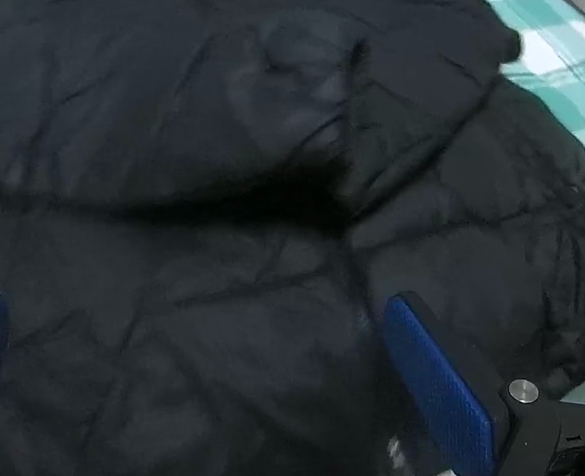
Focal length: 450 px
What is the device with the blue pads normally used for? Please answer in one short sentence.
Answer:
It is normally used for grasping and holding objects.
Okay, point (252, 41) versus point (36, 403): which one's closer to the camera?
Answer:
point (36, 403)
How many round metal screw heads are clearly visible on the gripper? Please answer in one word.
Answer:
One
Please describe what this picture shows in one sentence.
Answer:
A dark, quilted-looking fabric item lies crumpled on a green and white checkered surface, with parts of a black and blue gripper visible at the edges of the image.
